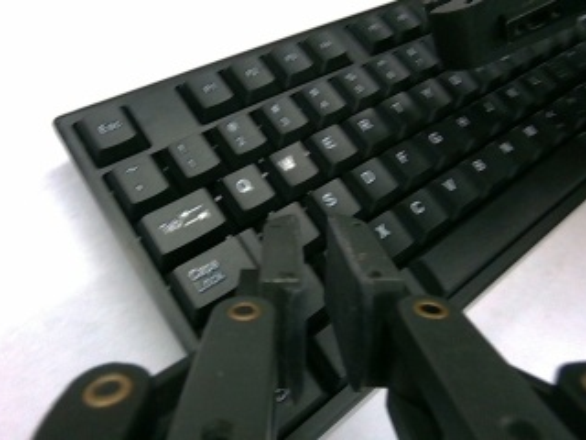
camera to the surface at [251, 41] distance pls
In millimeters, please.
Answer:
Depth: 191 mm.
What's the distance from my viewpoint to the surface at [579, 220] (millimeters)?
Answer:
The surface at [579, 220] sits about 189 mm away.
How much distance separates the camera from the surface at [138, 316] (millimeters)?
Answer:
The surface at [138, 316] sits about 125 mm away.
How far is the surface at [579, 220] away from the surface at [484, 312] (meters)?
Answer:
0.077 m or so.
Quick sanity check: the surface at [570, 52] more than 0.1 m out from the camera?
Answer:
Yes
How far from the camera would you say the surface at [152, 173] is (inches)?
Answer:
It's roughly 4.9 in from the lens.
